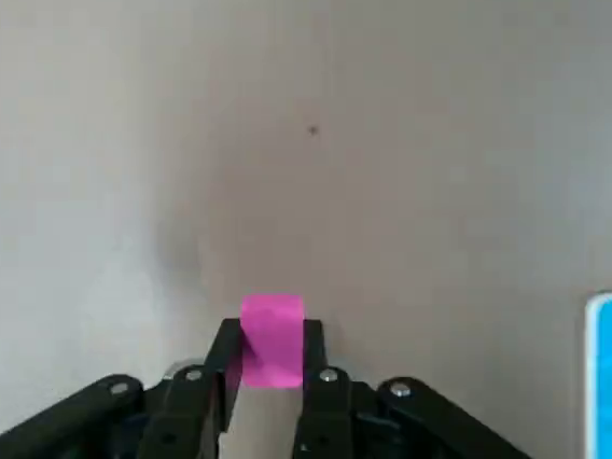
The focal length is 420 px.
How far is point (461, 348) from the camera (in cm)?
22.2
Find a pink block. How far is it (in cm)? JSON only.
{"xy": [274, 316], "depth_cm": 14.7}
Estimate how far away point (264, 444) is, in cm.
23.0
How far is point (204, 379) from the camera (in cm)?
10.8
